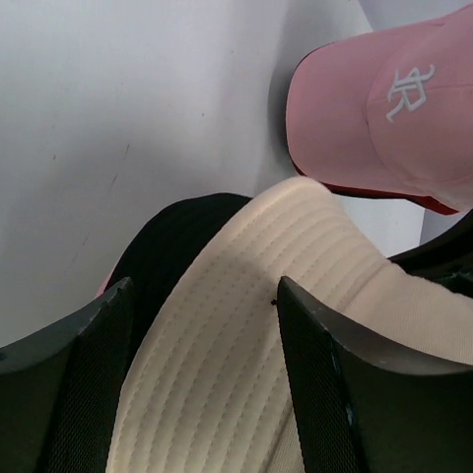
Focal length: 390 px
<question>How far should you strafe to line up with the pink cap? I need it in cm. A rough figure will do. Answer in a sentence.</question>
<answer>The side-to-side move that centers the gripper on the pink cap is 17cm to the right.</answer>
<question>What's the approach-axis offset to the pink cap from the fingertips? I need it in cm. A rough figure will do. Answer in a sentence.</question>
<answer>In the pointing direction, the distance still to close between the jaws and the pink cap is 20cm.</answer>
